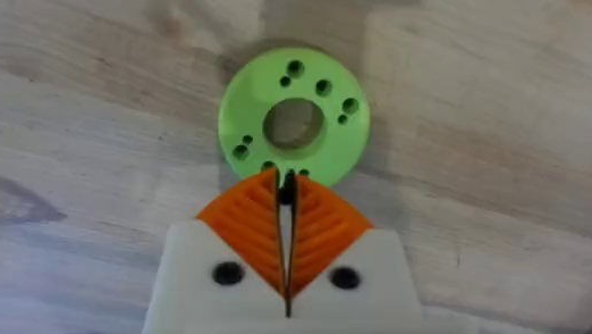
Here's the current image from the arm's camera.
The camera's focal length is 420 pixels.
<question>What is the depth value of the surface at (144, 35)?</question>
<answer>About 227 mm.</answer>
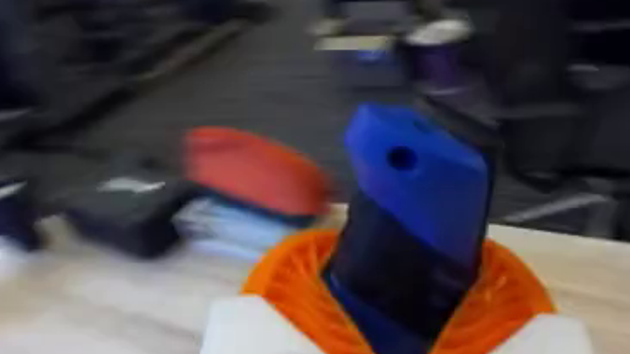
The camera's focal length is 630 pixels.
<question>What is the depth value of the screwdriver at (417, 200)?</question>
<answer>About 161 mm.</answer>
